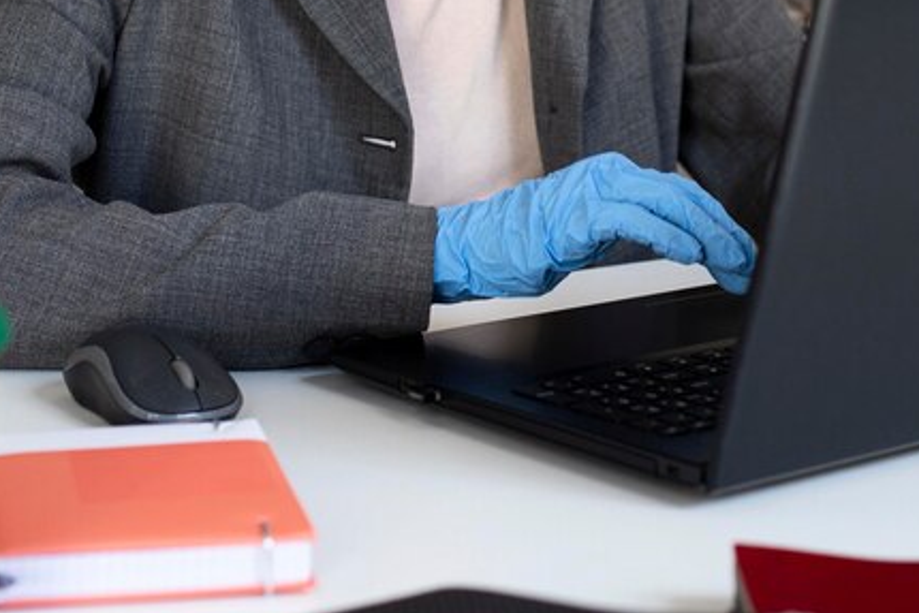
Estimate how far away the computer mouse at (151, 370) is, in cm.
103.3
